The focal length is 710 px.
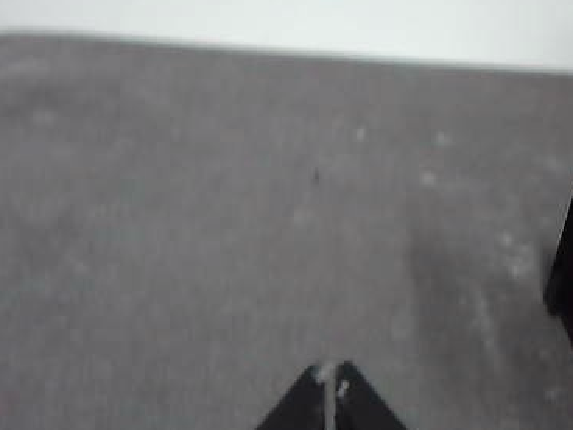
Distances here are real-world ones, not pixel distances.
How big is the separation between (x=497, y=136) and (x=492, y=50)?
7.12 inches

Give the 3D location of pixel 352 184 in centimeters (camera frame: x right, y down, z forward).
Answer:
(4.4, -2.0, 46.8)

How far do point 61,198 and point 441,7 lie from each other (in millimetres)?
417

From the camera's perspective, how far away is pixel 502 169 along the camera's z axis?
19.53 inches

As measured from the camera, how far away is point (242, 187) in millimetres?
459

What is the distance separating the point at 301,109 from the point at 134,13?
0.240m

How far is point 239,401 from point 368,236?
0.490 ft

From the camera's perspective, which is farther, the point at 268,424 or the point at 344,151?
the point at 344,151

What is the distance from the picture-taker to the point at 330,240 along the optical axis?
0.407m

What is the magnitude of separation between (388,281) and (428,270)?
0.086 feet

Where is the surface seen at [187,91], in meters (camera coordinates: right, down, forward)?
(-0.083, -0.105, 0.605)

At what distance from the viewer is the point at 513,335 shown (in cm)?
33.6

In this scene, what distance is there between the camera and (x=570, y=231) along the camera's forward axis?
33.3 cm

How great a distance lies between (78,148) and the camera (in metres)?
0.499

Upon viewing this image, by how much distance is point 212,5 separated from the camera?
0.703 metres

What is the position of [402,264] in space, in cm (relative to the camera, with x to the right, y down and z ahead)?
(6.4, 2.7, 38.8)

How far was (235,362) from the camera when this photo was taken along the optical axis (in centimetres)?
31.6

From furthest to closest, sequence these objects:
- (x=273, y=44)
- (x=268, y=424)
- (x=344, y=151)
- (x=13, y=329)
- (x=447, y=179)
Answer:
(x=273, y=44) → (x=344, y=151) → (x=447, y=179) → (x=13, y=329) → (x=268, y=424)

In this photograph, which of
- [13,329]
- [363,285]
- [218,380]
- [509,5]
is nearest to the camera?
[218,380]

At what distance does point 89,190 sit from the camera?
44.8cm

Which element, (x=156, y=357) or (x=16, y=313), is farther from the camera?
(x=16, y=313)

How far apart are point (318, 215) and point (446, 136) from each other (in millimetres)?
166

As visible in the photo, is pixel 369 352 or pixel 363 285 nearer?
pixel 369 352
